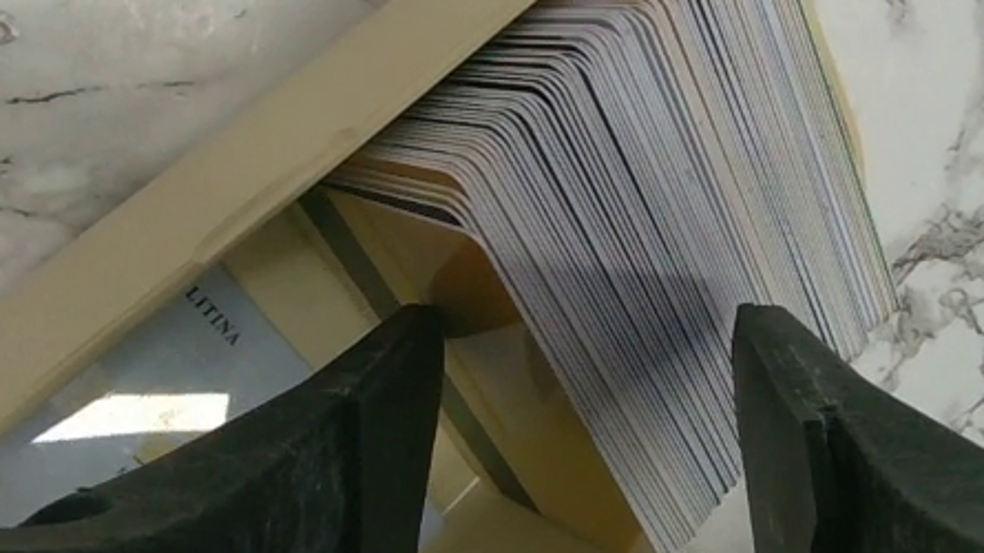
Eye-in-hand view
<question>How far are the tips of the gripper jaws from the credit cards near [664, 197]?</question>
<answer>2 centimeters</answer>
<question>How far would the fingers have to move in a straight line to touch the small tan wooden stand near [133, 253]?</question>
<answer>6 centimeters</answer>
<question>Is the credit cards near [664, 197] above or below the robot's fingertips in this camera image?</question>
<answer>above</answer>
